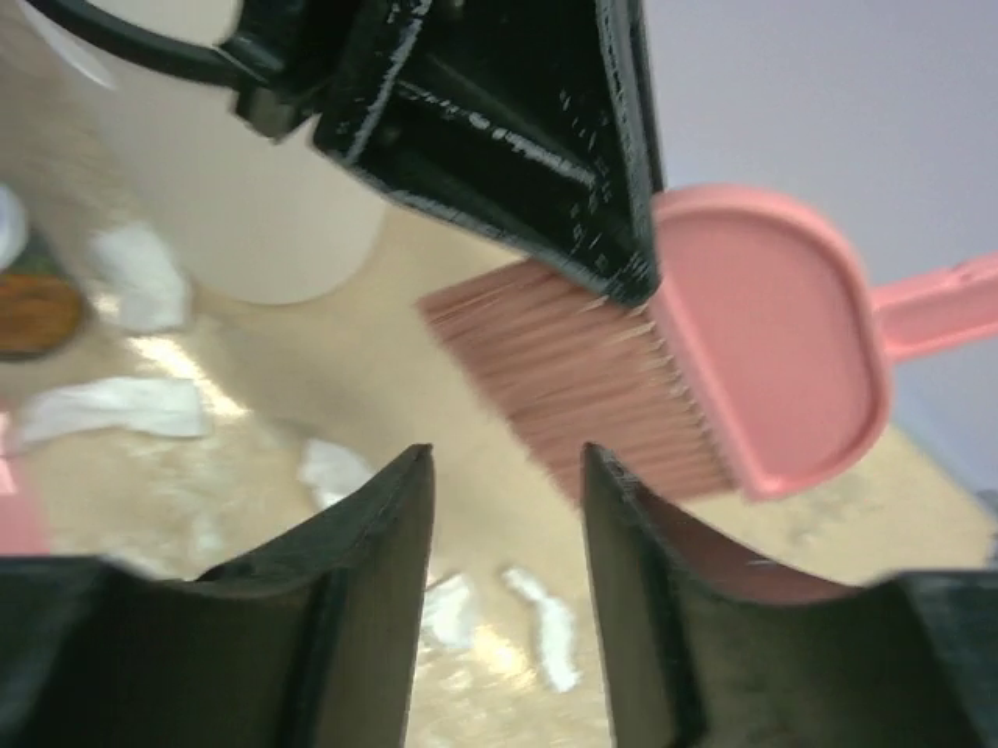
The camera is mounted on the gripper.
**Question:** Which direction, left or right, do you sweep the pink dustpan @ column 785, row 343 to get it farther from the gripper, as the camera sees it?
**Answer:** Right

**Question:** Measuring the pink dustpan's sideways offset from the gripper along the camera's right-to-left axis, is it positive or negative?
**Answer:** Negative

